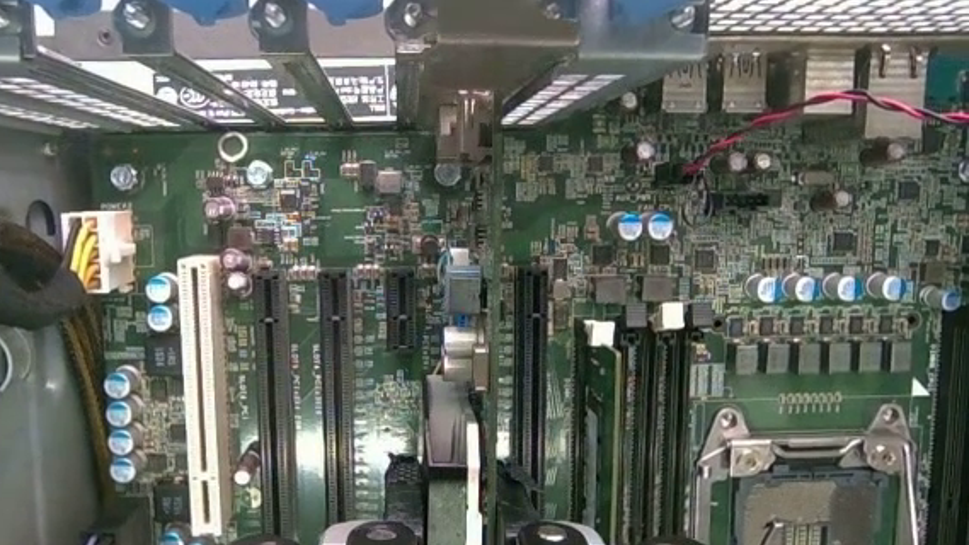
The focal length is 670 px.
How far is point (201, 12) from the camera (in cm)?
9.2
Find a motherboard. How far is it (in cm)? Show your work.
Pixel: (675, 349)
Opposite edges: (105, 406), (940, 348)
Size in the image = √((940 - 105)² + (406 - 348)²) = 837 px
Real size ≈ 27.3 cm
Distance = focal length · real size / size in the image = 670 · 27.3 / 837 = 21.9 cm
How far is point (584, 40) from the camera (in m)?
0.102
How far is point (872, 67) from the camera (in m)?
0.181
